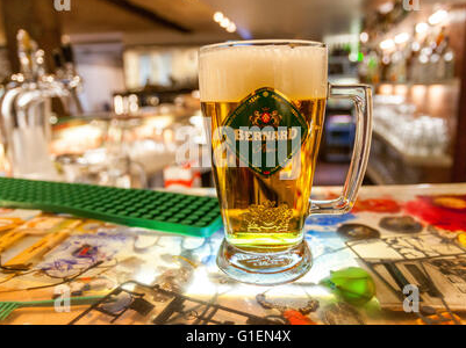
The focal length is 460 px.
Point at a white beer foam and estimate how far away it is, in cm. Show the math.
Pixel: (263, 71)
Endpoints: (199, 73), (325, 70)
Apparent size = sqrt((325 - 199)**2 + (73 - 70)**2) = 126 px
Actual size ~ 8.3 cm
Distance from the camera = focal length * actual size / apparent size = 460 * 8.3 / 126 = 30.3 cm
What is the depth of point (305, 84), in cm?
30.9
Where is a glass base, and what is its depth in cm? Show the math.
Pixel: (264, 265)
Endpoints: (216, 263), (312, 265)
Apparent size = sqrt((312 - 216)**2 + (265 - 263)**2) = 96 px
Actual size ~ 6.5 cm
Distance from the camera = focal length * actual size / apparent size = 460 * 6.5 / 96 = 31.1 cm
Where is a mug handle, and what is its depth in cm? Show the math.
Pixel: (357, 151)
Endpoints: (339, 214), (363, 85)
Apparent size = sqrt((363 - 339)**2 + (214 - 85)**2) = 131 px
Actual size ~ 9.7 cm
Distance from the camera = focal length * actual size / apparent size = 460 * 9.7 / 131 = 34.1 cm
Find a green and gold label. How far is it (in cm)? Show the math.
Pixel: (265, 131)
Endpoints: (260, 173), (271, 88)
Apparent size = sqrt((271 - 260)**2 + (173 - 88)**2) = 86 px
Actual size ~ 5.6 cm
Distance from the camera = focal length * actual size / apparent size = 460 * 5.6 / 86 = 30.0 cm
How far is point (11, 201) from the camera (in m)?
0.44
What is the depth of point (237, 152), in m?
0.31
